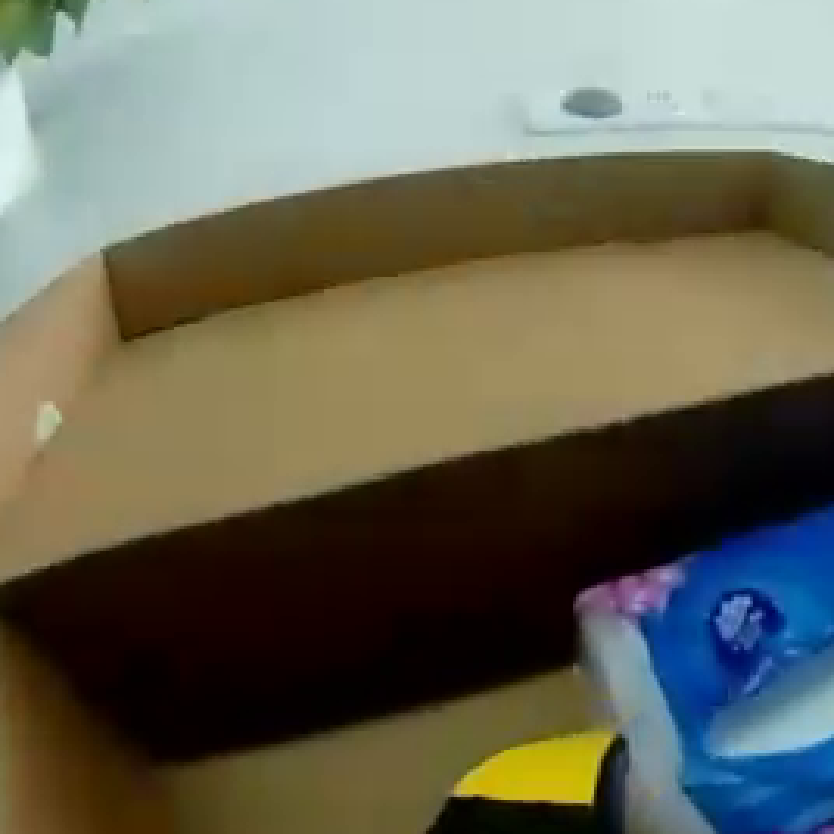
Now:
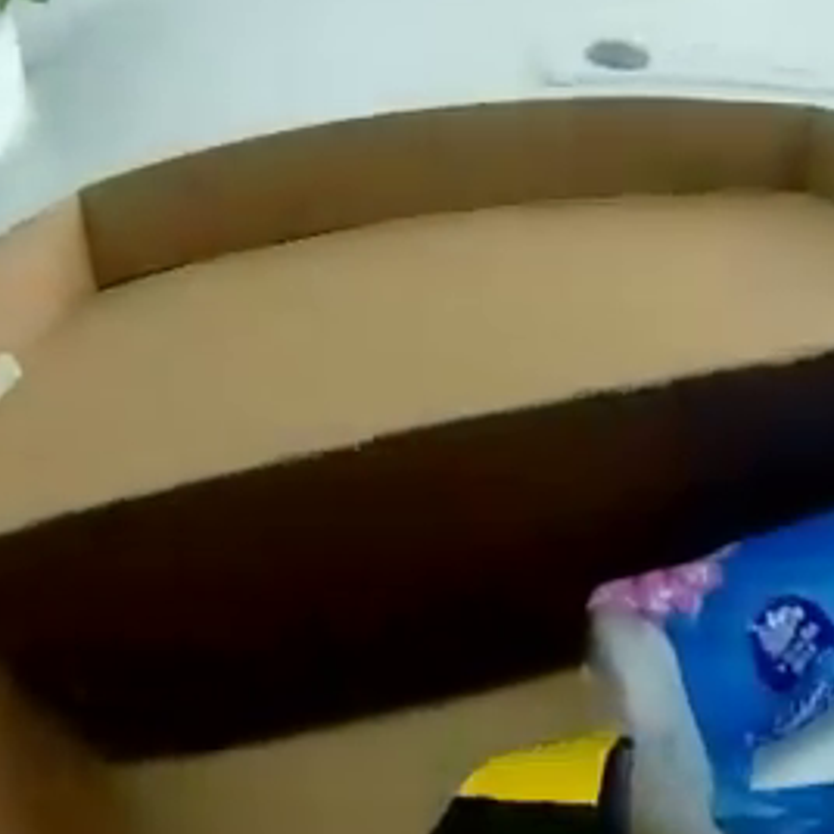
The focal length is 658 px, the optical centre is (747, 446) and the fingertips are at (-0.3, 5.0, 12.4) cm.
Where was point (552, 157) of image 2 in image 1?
[530, 209]
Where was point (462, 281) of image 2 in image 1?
[458, 333]
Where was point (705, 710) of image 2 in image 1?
[673, 693]
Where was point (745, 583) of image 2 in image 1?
[706, 583]
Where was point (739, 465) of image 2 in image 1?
[707, 482]
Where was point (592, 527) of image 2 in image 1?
[574, 541]
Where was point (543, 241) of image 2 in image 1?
[527, 292]
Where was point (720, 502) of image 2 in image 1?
[687, 516]
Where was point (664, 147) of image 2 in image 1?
[634, 195]
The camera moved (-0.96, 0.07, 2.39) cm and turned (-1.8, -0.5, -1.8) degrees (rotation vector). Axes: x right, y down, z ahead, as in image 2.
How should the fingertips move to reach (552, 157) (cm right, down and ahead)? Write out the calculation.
Match in image 1: (530, 209)
Lens distortion: too large to triangulate
Depth ~ 21.3 cm
Right of the camera ~ -7.0 cm
Down from the camera ~ -10.4 cm
Offset = (right, down, depth) - fingertips = (-7.0, -10.4, 21.3) - (-0.3, 5.0, 12.4) = (-6.7, -15.4, 8.9) cm
Between the fingers? no
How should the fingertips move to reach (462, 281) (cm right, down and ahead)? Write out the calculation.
Match in image 1: (458, 333)
Lens distortion: too large to triangulate
Depth ~ 14.3 cm
Right of the camera ~ -6.8 cm
Down from the camera ~ -3.9 cm
Offset = (right, down, depth) - fingertips = (-6.8, -3.9, 14.3) - (-0.3, 5.0, 12.4) = (-6.5, -8.9, 1.9) cm
Between the fingers? no
